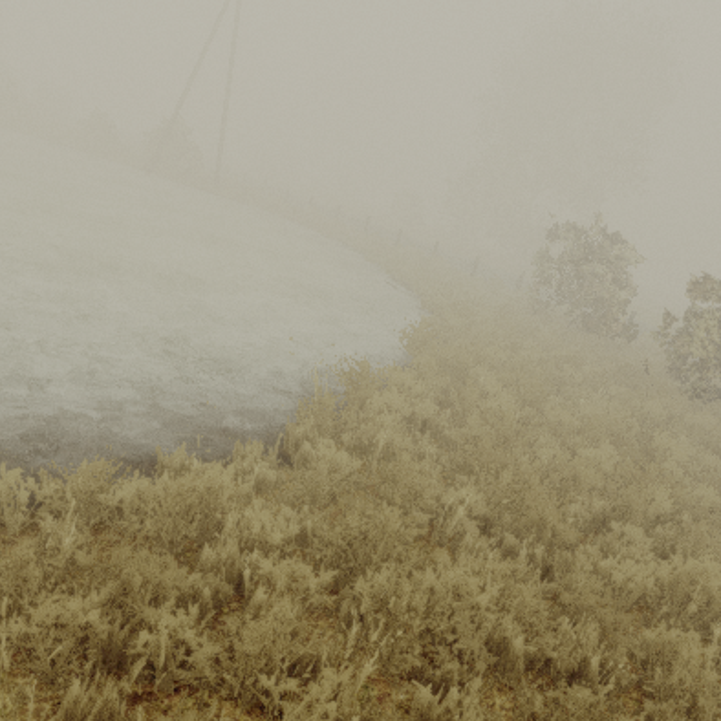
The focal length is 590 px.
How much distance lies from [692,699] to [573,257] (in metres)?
15.5

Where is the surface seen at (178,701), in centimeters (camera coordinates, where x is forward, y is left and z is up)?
(323, 99, -188)

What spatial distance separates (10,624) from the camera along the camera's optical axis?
2.96m

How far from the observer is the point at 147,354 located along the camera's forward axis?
27.4 feet

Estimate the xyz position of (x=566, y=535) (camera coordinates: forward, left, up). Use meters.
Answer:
(5.02, -1.84, -1.56)

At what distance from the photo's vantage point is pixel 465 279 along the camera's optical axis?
2200 cm

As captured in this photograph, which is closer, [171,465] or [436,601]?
[436,601]

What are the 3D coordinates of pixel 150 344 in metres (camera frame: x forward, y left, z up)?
(8.80, 3.00, 0.21)

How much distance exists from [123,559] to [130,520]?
106 centimetres

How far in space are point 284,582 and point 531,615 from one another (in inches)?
70.0

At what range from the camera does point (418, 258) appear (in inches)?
982

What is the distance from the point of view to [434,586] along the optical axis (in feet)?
12.6

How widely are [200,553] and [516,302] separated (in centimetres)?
1734

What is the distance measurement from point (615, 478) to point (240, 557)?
4.86m

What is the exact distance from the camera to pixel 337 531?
4.23 meters

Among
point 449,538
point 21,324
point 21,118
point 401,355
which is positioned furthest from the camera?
point 21,118

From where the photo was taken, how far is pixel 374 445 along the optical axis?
257 inches

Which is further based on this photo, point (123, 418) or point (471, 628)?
point (123, 418)

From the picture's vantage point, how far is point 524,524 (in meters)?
5.51

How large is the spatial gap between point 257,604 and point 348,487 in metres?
1.82

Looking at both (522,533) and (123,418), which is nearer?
(522,533)

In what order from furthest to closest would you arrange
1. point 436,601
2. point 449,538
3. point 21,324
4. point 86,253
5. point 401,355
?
1. point 86,253
2. point 401,355
3. point 21,324
4. point 449,538
5. point 436,601
